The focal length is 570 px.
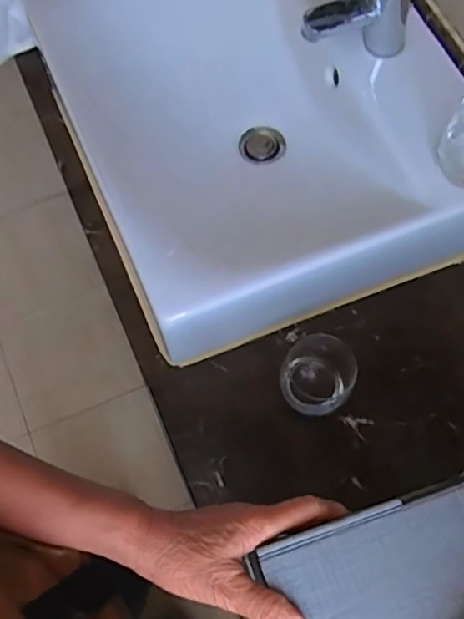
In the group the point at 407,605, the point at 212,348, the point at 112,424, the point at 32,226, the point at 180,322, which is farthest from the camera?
the point at 32,226

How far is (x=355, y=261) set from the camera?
2.059ft

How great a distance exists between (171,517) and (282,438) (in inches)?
11.17

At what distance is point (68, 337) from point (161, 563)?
1.081 meters

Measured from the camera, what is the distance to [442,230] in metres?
0.642

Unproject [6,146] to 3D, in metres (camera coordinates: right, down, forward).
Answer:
(-0.604, -0.431, 1.560)

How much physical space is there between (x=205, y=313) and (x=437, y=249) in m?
0.304

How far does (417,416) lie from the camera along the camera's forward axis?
660mm

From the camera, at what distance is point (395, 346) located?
0.693 meters

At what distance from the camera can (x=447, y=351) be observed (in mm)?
696

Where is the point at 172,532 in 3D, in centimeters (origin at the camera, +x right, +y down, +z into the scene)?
(-4.0, 14.9, 36.7)

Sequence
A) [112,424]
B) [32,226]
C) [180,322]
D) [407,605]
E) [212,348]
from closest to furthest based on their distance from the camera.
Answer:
1. [407,605]
2. [180,322]
3. [212,348]
4. [112,424]
5. [32,226]

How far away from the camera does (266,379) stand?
0.670 metres

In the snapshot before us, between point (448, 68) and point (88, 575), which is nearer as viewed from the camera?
point (88, 575)

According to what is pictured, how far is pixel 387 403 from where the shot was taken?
66.6 cm

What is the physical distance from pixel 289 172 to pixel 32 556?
0.573 meters

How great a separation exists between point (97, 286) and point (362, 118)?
0.858 metres

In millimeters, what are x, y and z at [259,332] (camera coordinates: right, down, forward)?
(32, 28, 681)

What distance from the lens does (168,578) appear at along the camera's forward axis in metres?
0.354

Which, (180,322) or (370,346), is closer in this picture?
(180,322)

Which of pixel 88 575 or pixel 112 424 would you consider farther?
pixel 112 424

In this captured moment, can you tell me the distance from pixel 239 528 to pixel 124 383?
961mm

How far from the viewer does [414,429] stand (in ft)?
2.141
